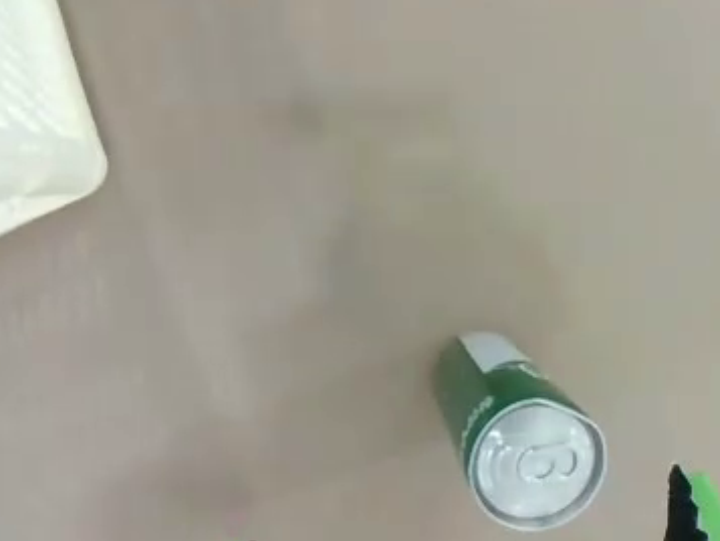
Estimate the real-world distance between the point at (680, 370) and the point at (547, 354). -> The point at (680, 370) and the point at (547, 354) are 8.2 cm apart.
How far is it from the point at (676, 17) over to the point at (402, 299)? -> Measured point to point, the point at (676, 17) and the point at (402, 299) are 21.8 cm apart.
What's the z-distance of the point at (253, 412) from the camera? -> The estimated depth of the point at (253, 412) from the camera is 38.0 cm.
